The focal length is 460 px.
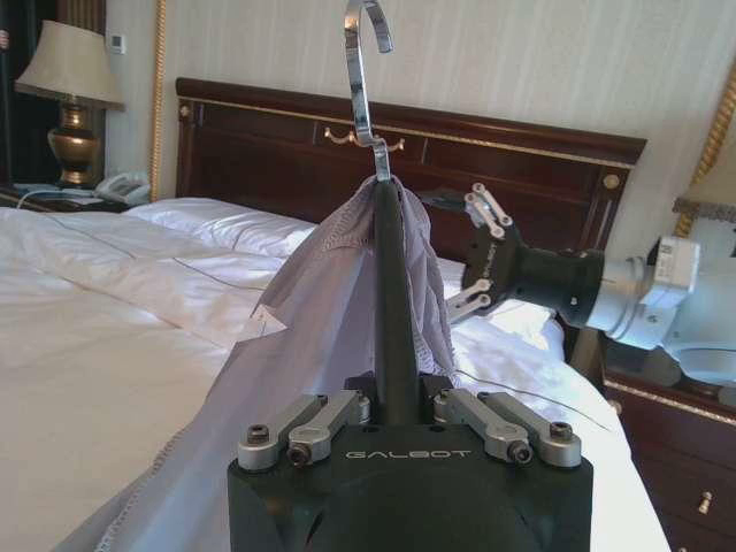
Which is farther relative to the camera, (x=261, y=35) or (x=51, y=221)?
(x=261, y=35)

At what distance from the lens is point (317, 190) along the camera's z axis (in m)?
1.94

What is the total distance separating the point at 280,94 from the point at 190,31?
630mm

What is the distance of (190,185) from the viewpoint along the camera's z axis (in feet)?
7.23

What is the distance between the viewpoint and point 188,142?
2.15m

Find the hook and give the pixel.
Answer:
(358, 83)

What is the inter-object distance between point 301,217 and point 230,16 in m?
0.95

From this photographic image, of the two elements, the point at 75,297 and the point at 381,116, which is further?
the point at 381,116

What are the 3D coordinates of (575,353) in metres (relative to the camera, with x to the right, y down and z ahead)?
(0.746, 0.262, 1.644)

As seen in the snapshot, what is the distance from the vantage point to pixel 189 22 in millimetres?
2098

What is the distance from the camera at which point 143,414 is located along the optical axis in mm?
643

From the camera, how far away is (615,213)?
1.51 metres

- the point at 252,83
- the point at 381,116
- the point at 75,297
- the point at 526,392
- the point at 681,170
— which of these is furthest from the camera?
the point at 252,83

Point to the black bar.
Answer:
(397, 311)

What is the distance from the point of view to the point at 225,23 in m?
2.02

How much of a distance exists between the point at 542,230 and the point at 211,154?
1516 mm

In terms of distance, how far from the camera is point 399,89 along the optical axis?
5.794 feet

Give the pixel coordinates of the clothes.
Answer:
[328, 311]

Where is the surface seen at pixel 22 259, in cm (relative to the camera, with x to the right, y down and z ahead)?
(-90.3, -5.8, 116.5)

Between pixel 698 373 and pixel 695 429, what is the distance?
3.052ft
